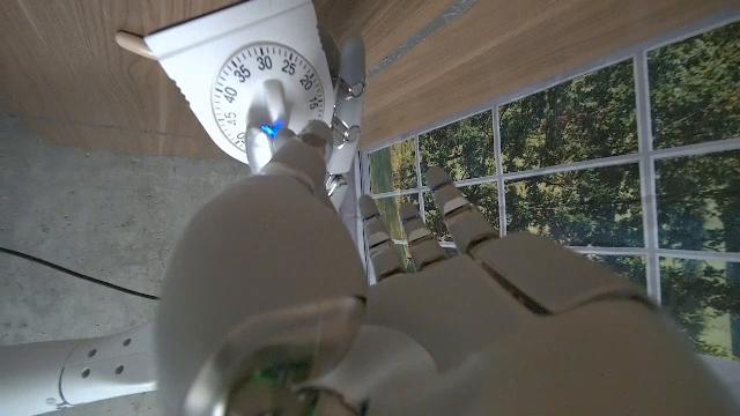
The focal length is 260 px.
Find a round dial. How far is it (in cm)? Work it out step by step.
Location: (266, 62)
Endpoints: (213, 110), (315, 72)
Apparent size = sqrt((315 - 213)**2 + (110 - 72)**2) = 109 px
True size ~ 6.2 cm
Distance = focal length * true size / apparent size = 260 * 6.2 / 109 = 14.8 cm
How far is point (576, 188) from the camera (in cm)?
43.0
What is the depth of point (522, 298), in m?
0.06
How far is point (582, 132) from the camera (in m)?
0.42
